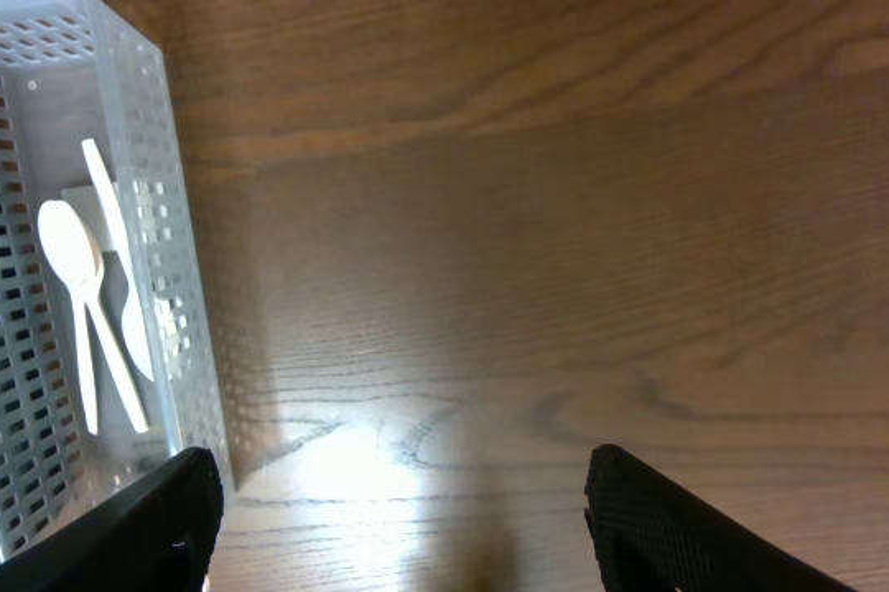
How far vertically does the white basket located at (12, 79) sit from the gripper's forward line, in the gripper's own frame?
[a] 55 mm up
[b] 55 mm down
a
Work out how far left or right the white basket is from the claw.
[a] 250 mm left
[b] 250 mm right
a
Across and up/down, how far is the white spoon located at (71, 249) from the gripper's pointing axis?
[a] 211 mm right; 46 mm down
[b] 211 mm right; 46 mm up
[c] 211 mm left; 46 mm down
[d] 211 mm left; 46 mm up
c
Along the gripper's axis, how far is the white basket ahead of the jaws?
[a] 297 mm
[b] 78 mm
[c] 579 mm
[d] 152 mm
a
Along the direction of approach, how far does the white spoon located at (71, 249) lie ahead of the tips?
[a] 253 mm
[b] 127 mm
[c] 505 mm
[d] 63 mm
a
